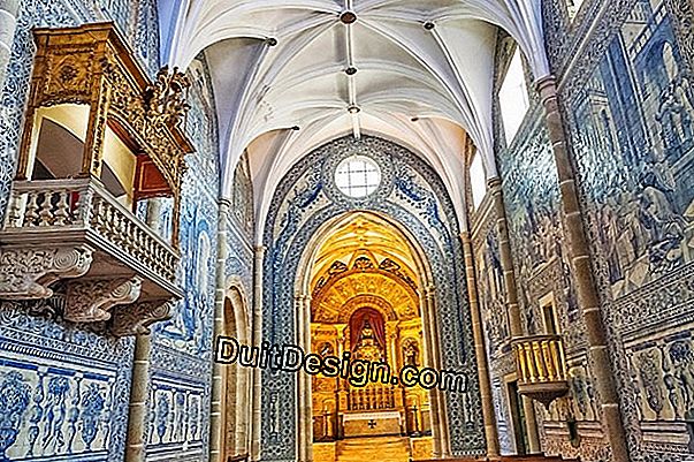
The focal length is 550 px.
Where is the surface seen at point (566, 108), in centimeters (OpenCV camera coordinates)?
(340, -188, 851)

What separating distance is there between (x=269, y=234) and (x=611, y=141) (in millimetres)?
11610

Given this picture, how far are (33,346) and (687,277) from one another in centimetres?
645

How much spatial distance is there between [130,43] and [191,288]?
447cm

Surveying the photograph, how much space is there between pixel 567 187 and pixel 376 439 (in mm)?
20820

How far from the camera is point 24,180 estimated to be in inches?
204

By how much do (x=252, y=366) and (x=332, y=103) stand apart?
25.1ft

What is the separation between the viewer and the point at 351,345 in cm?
2997

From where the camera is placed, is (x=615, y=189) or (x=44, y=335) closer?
(x=44, y=335)

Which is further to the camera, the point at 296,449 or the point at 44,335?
the point at 296,449

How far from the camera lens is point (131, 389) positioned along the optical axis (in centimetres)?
737

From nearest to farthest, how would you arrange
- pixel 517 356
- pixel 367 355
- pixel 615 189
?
pixel 615 189 < pixel 517 356 < pixel 367 355

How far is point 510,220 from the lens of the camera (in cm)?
1198

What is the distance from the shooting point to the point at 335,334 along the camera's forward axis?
30.1 metres

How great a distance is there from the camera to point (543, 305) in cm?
996

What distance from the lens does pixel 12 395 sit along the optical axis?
500 centimetres

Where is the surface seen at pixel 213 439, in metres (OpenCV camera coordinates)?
(-2.67, 4.17, 11.02)

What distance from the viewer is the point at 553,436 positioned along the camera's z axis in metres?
9.72

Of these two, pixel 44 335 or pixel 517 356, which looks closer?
pixel 44 335

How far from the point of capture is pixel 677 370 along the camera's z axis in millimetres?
5840

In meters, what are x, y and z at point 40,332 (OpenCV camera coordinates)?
(-3.02, 1.00, 5.44)

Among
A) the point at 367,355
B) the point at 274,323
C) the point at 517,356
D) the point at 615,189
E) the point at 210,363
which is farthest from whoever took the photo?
the point at 367,355

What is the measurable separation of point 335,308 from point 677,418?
978 inches
